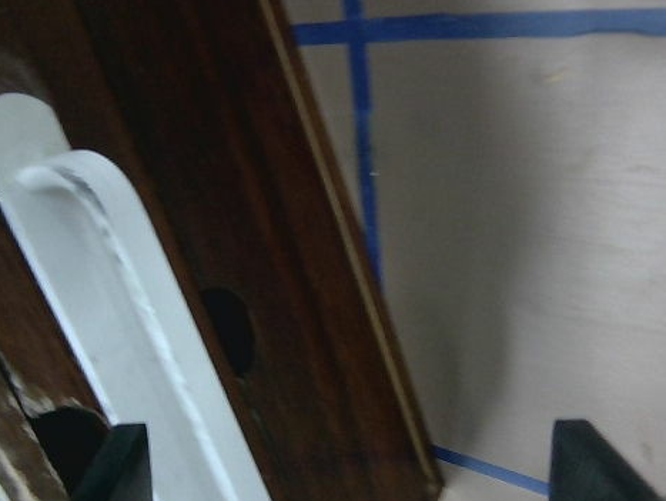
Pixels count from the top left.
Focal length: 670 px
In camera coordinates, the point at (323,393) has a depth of 311 millimeters.
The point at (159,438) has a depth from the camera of 221 millimeters.
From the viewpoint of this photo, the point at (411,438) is 368 millimeters away.
